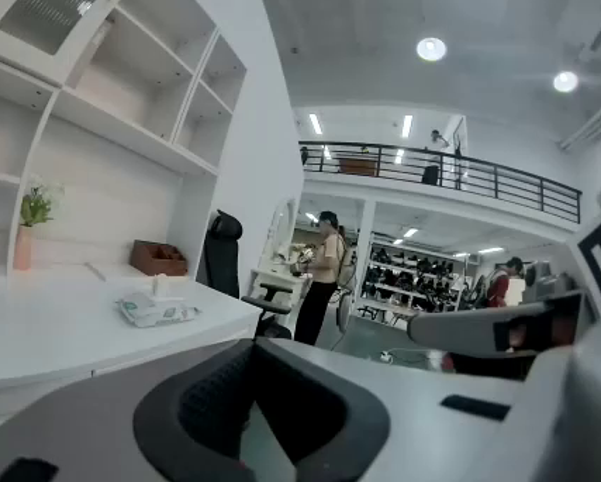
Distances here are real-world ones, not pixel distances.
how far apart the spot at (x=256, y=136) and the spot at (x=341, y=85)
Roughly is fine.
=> 3.7 m.
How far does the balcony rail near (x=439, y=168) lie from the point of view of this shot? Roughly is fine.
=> 4.1 m.
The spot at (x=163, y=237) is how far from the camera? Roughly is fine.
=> 0.9 m.
